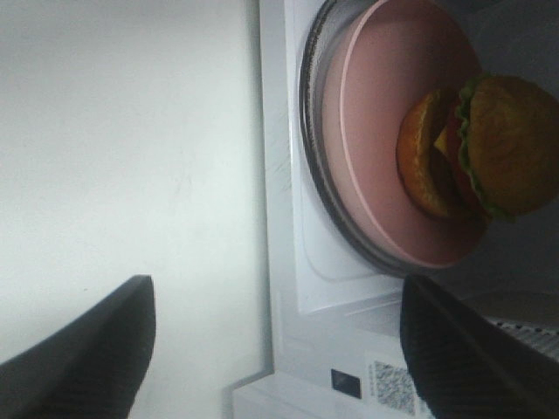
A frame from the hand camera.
Q: Would you say the spot at pixel (389, 382) lies more than 30 centimetres from where the camera is?
A: no
Q: which is deeper the spot at pixel (139, 252) or the spot at pixel (425, 199)
A: spot at pixel (425, 199)
Q: Estimate depth: the spot at pixel (169, 308). Measure in cm. Round it. Leave out the unit.
A: 27
